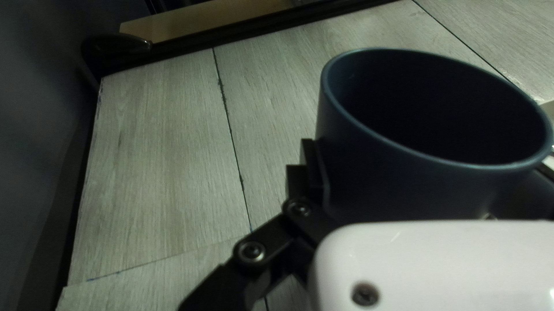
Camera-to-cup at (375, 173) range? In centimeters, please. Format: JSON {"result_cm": 11.0}
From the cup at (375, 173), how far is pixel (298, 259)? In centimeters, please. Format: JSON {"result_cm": 4.1}
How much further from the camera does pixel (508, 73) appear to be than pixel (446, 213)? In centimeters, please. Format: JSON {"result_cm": 23.6}
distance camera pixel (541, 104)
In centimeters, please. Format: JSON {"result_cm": 31.2}
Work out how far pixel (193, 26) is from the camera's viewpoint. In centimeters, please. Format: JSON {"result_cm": 51.0}
